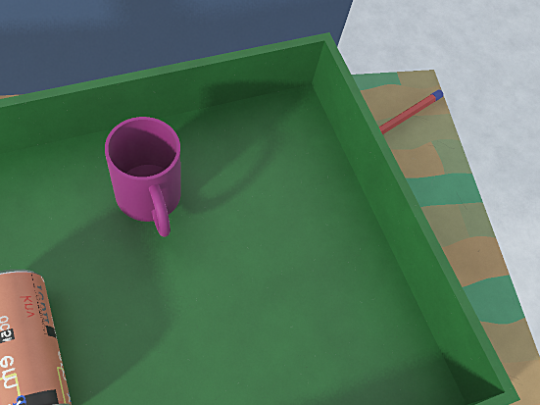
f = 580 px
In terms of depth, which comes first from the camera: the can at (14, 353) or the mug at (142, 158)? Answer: can
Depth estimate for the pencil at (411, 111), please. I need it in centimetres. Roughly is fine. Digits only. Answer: 67
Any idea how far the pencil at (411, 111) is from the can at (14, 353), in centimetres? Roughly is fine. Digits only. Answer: 48
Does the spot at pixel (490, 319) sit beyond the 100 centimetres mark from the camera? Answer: No.
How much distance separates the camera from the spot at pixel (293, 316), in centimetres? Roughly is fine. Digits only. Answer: 55
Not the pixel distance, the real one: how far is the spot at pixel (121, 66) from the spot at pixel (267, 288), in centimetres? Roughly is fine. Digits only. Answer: 64
